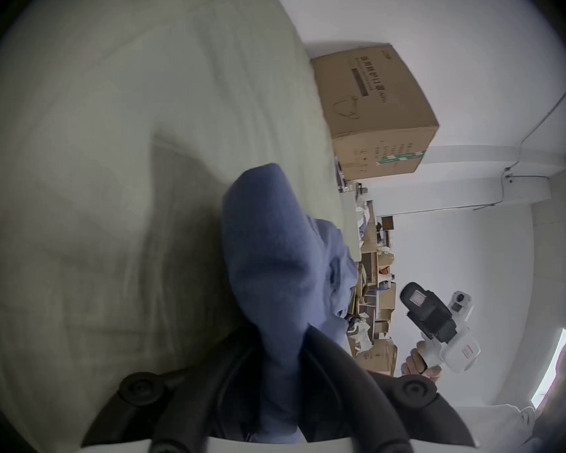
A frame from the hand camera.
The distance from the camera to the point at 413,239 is 2.498 m.
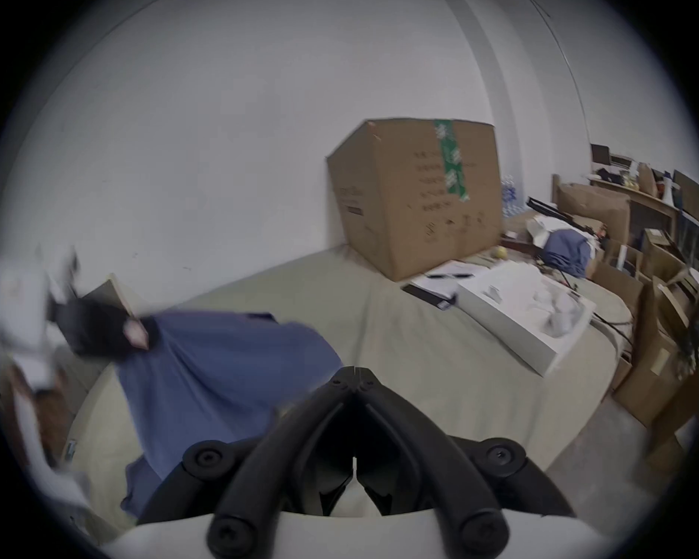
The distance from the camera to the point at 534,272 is 0.372 m.
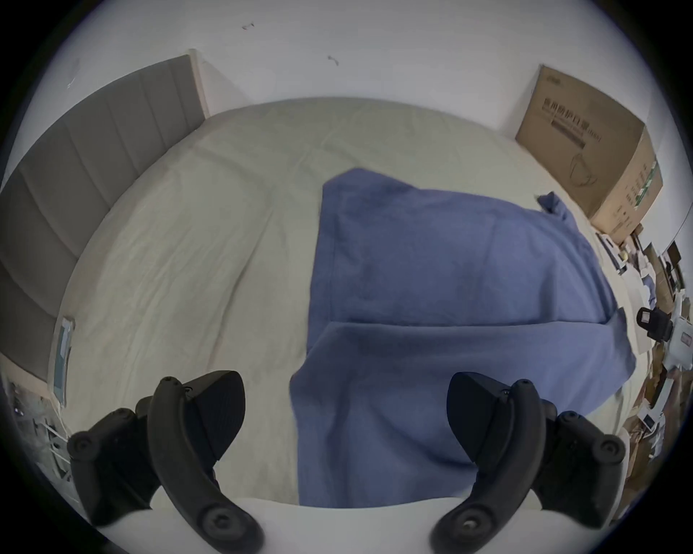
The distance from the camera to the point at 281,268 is 0.186 m.
